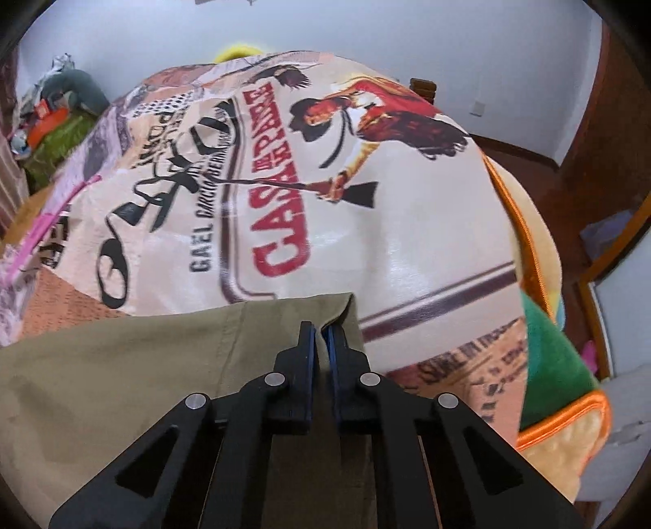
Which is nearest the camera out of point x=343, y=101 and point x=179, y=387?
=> Between point x=343, y=101 and point x=179, y=387, the one more in the foreground is point x=179, y=387.
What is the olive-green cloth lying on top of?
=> It is lying on a printed cover with lettering and pictures on it.
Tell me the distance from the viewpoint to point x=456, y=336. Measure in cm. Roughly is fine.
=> Point x=456, y=336 has a depth from the camera of 10 centimetres.
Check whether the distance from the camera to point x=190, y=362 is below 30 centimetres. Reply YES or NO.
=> YES.
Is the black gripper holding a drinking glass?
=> No, the gripper is holding fabric, not a drinking glass.
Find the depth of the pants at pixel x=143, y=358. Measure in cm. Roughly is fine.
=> The estimated depth of the pants at pixel x=143, y=358 from the camera is 10 centimetres.
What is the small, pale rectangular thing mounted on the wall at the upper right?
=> It looks like a wall outlet or switch plate.
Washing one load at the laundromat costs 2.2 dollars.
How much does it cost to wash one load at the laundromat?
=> It costs 2.2 dollars to wash one load.
